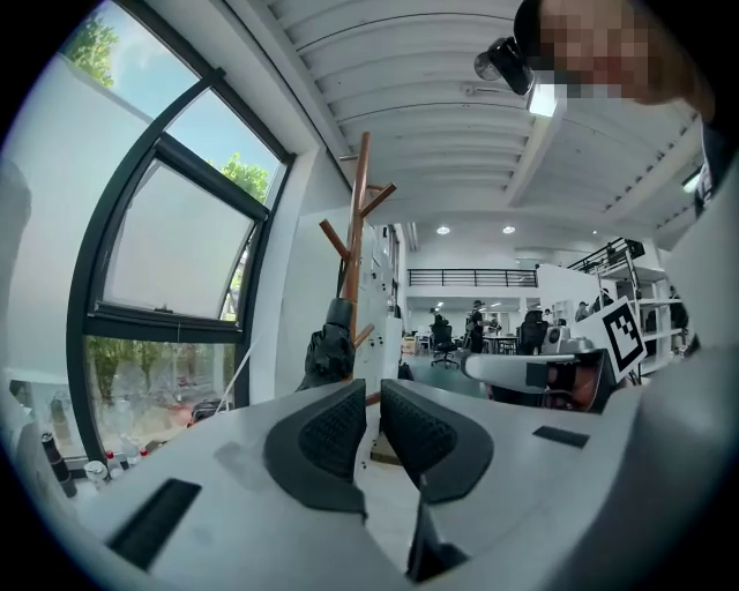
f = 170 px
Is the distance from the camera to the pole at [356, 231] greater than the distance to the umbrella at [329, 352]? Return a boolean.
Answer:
True
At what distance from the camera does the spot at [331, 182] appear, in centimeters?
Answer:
142.1 centimeters
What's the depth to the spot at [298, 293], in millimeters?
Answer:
909 millimeters
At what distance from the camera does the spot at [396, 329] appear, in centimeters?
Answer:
181.4 centimeters
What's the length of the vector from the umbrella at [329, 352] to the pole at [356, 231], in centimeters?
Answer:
24.0 centimeters
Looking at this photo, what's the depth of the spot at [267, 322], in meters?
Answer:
0.929 meters
